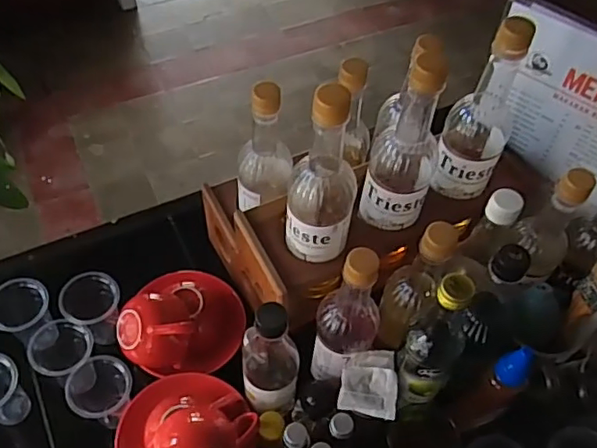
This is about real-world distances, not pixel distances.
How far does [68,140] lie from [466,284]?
1872 mm

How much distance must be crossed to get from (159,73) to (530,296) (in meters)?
1.959

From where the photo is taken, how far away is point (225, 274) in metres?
0.823

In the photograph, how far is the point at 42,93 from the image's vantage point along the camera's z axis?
2.176 meters

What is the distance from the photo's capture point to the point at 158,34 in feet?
7.927

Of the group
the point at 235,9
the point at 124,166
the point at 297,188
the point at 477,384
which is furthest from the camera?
the point at 235,9

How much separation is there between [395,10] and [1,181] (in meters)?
1.915

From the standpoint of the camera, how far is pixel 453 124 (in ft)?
2.007

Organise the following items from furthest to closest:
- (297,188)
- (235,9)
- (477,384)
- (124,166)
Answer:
1. (235,9)
2. (124,166)
3. (477,384)
4. (297,188)

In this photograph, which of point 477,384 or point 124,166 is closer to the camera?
point 477,384

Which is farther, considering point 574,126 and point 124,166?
point 124,166

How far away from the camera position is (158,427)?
1.971ft

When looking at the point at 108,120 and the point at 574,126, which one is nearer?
the point at 574,126

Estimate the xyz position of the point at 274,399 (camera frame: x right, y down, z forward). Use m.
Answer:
(-0.028, 0.200, 0.635)

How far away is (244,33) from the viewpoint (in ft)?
7.980

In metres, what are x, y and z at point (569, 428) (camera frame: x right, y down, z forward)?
(0.289, 0.220, 0.614)

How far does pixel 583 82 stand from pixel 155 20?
2.178 meters

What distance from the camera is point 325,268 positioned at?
60.2 cm

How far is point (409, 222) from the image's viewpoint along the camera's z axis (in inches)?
24.63

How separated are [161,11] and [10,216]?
112.3 centimetres

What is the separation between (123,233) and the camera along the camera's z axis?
0.857 m

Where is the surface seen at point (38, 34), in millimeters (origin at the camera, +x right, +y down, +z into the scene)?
(-1090, -789, 2414)

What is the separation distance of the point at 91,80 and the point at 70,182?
50.8 centimetres
